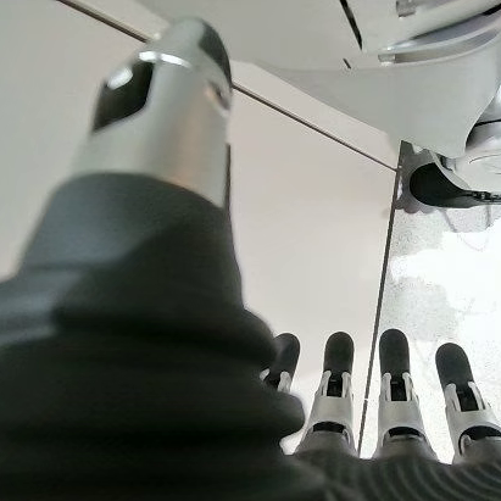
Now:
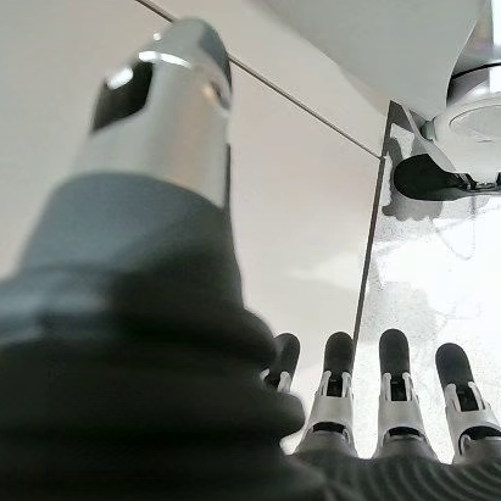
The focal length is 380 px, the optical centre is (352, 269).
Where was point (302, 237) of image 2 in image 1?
[324, 250]
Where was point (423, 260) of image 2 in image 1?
[439, 266]
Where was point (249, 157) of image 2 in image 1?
[278, 184]
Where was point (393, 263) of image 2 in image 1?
[409, 270]
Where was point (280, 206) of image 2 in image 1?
[305, 224]
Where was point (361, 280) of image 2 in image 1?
[378, 287]
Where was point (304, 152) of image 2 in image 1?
[325, 173]
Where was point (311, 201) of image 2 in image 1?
[332, 217]
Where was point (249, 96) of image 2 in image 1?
[278, 129]
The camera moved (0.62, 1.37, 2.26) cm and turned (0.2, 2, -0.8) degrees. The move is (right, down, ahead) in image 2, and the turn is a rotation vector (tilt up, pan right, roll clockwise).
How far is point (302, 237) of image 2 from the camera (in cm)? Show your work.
In image 1: (324, 250)
Lens distortion: small
Corrected for the turn = (324, 250) rotated by (-0.2, -2, 0.8) degrees = (311, 251)
Shift in y = 251 − 237 = 14 px
Pixels from centre = 251 − 269 = -18 px
Depth = (focal length × move down − pixels from centre × move ahead) ÷ shift = (380 × 1.37 − (-18) × 2.26) ÷ 14 = (520.6 − (-40.68)) ÷ 14 = 561.28 ÷ 14 = 40.1 cm
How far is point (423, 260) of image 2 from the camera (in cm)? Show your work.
In image 1: (439, 266)
Lens distortion: small
Corrected for the turn = (439, 266) rotated by (-0.2, -2, 0.8) degrees = (425, 268)
Shift in y = 268 − 260 = 8 px, too small to triangulate
Depth ≈ 61.2 cm
